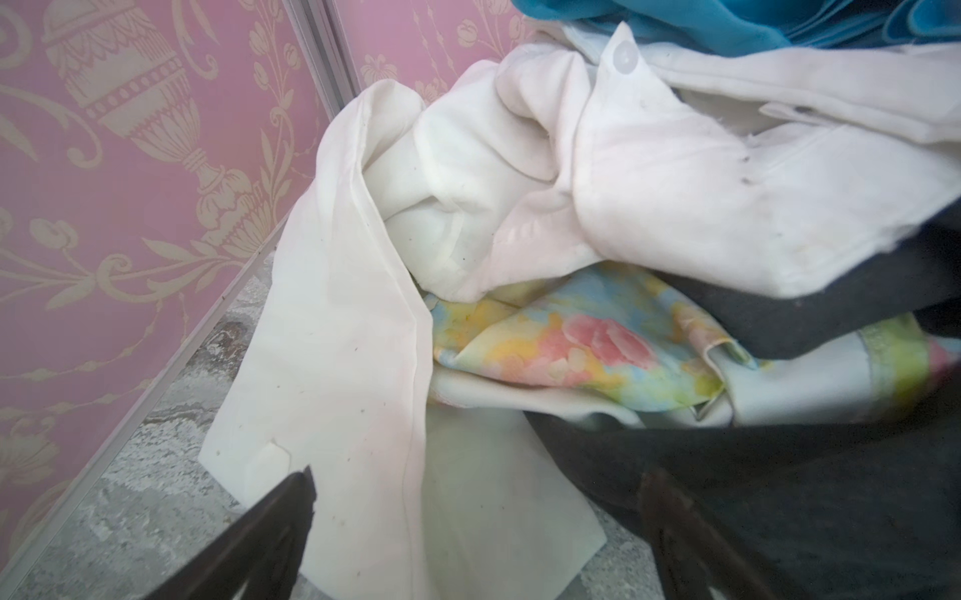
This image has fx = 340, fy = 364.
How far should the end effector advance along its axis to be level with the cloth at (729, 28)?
roughly 5.1 inches
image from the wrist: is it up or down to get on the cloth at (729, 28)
up
